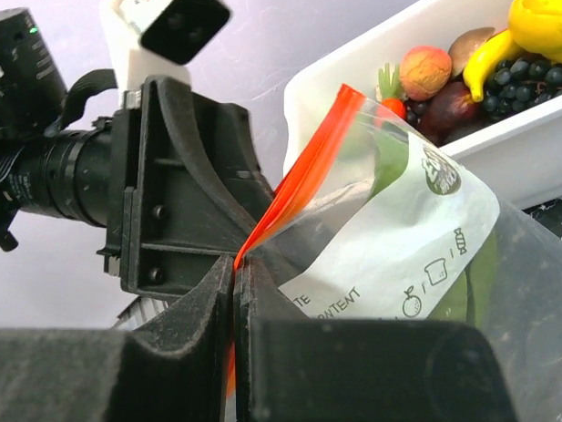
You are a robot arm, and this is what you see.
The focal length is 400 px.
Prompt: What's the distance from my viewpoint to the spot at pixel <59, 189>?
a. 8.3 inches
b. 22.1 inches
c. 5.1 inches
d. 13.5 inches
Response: a.

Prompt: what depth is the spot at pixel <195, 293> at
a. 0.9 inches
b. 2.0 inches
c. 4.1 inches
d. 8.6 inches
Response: c.

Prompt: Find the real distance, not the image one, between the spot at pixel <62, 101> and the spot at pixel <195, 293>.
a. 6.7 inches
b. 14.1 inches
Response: a.

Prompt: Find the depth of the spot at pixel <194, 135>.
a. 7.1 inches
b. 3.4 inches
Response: a.

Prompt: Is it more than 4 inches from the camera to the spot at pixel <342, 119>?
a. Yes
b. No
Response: a.

